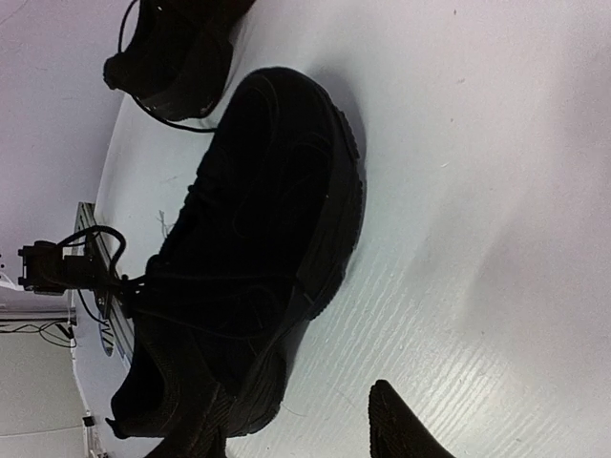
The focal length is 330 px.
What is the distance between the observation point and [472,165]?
15.3 cm

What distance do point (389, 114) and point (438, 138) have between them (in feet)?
0.12

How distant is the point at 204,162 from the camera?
18.8cm

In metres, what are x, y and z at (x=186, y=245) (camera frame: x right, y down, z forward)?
(-0.061, 0.009, 0.174)

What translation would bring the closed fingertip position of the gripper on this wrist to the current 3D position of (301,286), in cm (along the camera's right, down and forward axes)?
(-0.1, -1.9, 9.0)

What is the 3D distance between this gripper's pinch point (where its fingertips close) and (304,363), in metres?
0.13

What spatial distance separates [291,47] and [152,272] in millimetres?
208

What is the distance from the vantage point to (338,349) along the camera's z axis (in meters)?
0.20

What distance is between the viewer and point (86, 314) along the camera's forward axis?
0.61 m

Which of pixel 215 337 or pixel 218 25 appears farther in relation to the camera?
pixel 218 25

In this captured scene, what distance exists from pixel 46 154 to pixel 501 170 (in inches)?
29.00

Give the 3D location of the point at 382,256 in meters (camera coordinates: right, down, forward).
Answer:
(0.048, 0.015, 0.186)

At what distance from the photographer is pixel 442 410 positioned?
15.1 centimetres

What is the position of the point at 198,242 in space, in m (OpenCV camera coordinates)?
(-0.054, 0.007, 0.172)

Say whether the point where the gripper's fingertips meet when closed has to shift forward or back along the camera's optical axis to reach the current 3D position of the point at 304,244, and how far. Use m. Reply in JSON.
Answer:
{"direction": "forward", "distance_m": 0.083}

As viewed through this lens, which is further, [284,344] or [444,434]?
[284,344]

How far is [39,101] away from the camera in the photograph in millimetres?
465

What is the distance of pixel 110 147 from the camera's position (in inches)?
23.03

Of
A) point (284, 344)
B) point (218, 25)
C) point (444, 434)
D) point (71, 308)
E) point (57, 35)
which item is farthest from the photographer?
point (71, 308)

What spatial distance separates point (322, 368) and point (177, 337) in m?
0.10

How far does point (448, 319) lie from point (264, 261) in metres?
0.10

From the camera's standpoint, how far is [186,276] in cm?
16.9

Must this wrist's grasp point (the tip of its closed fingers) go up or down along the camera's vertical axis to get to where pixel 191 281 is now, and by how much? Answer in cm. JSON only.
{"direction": "up", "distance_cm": 2.4}

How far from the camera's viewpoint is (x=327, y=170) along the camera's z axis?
0.18 metres

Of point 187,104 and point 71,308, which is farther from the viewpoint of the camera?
point 71,308

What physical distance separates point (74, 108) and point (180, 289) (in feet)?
1.94

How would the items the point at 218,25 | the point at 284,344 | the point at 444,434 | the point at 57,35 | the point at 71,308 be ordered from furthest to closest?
the point at 71,308 → the point at 57,35 → the point at 218,25 → the point at 284,344 → the point at 444,434
